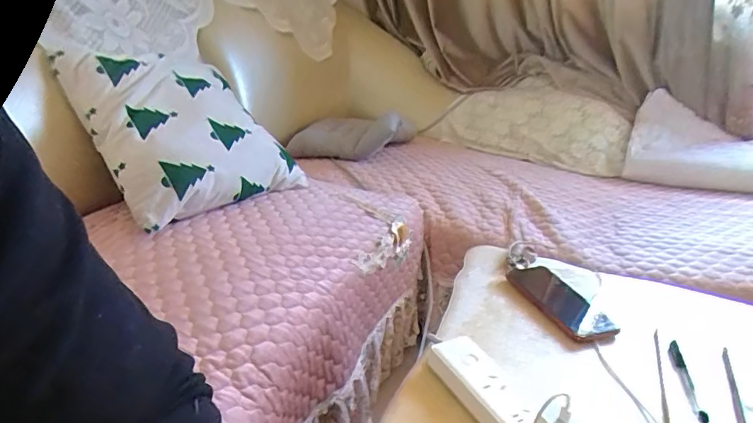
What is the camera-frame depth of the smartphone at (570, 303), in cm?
71.4
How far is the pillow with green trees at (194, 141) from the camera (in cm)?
97.6
